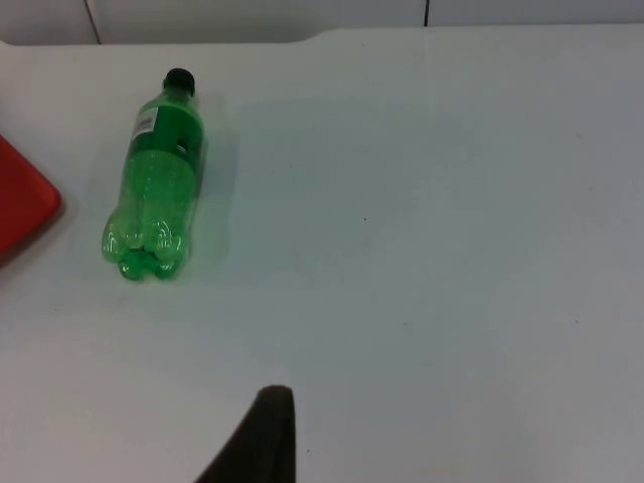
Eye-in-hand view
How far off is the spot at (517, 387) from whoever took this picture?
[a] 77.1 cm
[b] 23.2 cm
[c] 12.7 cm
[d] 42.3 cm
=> d
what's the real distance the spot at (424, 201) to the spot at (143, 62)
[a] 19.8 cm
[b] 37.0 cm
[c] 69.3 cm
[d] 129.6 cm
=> b
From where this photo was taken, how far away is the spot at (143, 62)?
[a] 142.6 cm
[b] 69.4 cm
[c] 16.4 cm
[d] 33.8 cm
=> b
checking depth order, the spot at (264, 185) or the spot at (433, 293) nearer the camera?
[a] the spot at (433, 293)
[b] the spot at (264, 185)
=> a
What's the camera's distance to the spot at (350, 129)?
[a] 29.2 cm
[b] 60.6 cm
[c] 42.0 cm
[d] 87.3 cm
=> b
